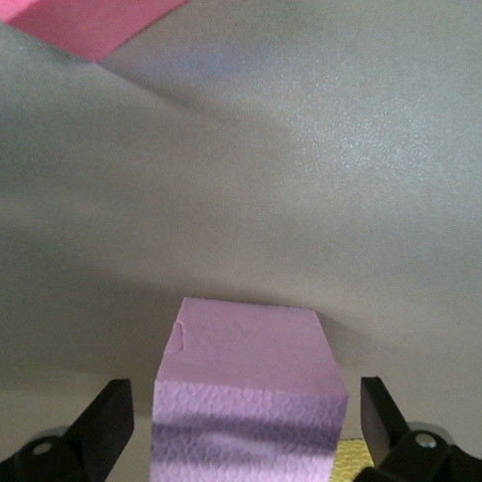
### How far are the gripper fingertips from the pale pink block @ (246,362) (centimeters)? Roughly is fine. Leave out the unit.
4

